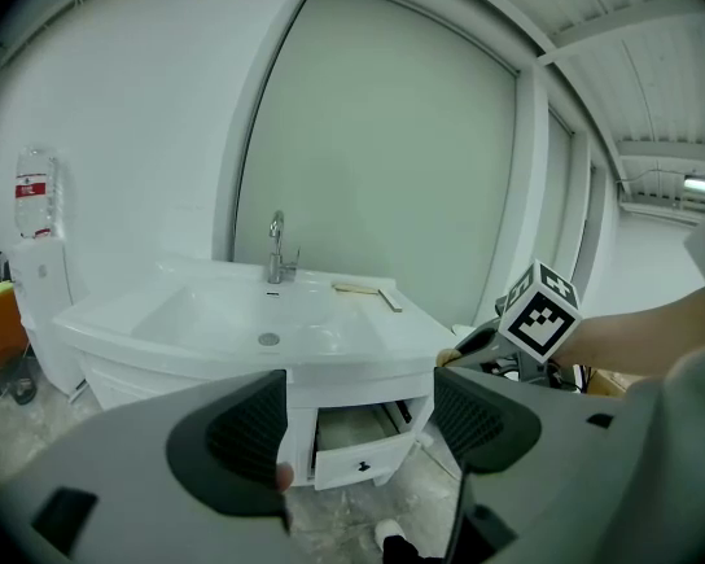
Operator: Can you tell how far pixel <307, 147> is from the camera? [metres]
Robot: 0.73 m
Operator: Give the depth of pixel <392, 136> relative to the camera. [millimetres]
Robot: 775 mm
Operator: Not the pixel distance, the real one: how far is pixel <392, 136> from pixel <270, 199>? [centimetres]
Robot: 63 cm
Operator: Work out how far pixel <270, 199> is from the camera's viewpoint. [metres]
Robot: 0.77 m
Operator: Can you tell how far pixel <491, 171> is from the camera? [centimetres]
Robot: 93 cm
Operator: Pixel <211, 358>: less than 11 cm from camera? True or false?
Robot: False
